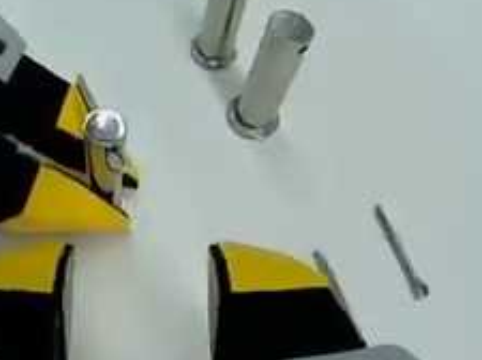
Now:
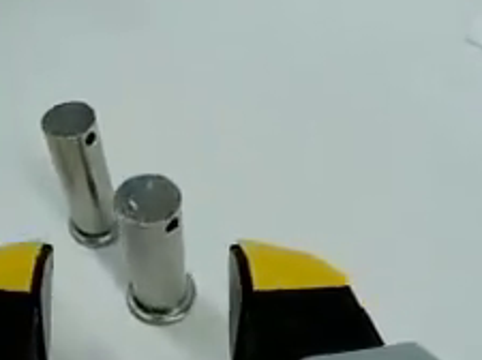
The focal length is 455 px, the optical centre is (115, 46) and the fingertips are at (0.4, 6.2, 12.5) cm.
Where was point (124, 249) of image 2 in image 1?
[249, 63]
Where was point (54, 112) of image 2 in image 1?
out of view
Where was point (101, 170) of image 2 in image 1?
[242, 6]
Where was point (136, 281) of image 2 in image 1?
[244, 95]
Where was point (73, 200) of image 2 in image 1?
[207, 26]
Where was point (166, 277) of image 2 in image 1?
[270, 100]
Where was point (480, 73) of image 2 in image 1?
out of view
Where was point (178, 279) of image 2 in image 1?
[275, 107]
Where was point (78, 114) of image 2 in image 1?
out of view
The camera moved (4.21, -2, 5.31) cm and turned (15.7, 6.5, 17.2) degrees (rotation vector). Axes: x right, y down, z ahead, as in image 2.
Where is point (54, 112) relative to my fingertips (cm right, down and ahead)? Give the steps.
In image 1: out of view, so can't triangulate
Depth by eye: about 16.0 cm
Right of the camera = (x - centre x) * depth / focal length = (54 - 115) * 16.0 / 455 = -2.1 cm
Down from the camera = (y - centre y) * depth / focal length = (112 - 46) * 16.0 / 455 = 2.3 cm
From the fingertips = (right, down, depth) - fingertips = (-2.1, 2.3, 16.0) - (0.4, 6.2, 12.5) = (-2.5, -3.9, 3.5) cm
Between the fingers? no
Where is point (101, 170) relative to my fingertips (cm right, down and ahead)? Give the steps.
In image 1: (242, 6)
Lens distortion: small
Corrected for the turn = (242, 6) rotated by (-15.7, -6.5, -17.2) degrees = (190, 102)
Disparity in x = 190 - 101 = 89 px
Pixels from centre = 190 - 115 = 75 px
Depth = (focal length * move right - pixels from centre * move ahead) / disparity = (455 * 4.21 - 75 * 5.31) / 89 = (1915.55 - 398.25) / 89 = 1517.3 / 89 = 17.0 cm
Right of the camera = (x - centre x) * depth / focal length = (101 - 115) * 17.0 / 455 = -0.5 cm
Down from the camera = (y - centre y) * depth / focal length = (170 - 46) * 17.0 / 455 = 4.6 cm
From the fingertips = (right, down, depth) - fingertips = (-0.5, 4.6, 17.0) - (0.4, 6.2, 12.5) = (-0.9, -1.6, 4.5) cm
Between the fingers? no
